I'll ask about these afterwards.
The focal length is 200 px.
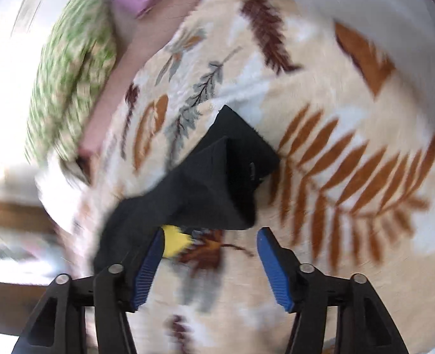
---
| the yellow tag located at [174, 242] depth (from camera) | 24.8 cm |
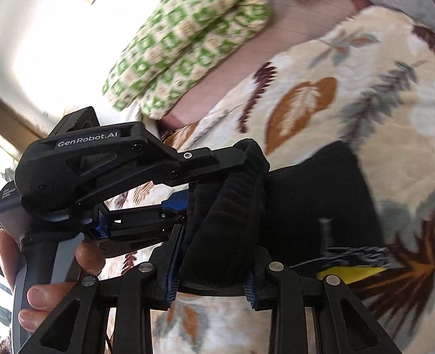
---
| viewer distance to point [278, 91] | 32.8 cm |
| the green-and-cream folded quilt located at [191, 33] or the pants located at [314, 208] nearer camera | The pants |
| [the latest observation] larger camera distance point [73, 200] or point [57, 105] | Point [57, 105] |
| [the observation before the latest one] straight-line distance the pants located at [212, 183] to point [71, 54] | 40.0 cm |
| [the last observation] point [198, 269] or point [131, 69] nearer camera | Point [198, 269] |
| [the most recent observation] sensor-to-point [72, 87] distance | 78.7 cm |
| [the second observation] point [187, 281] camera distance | 8.1 cm |
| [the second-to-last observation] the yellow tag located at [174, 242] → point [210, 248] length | 6.1 cm |
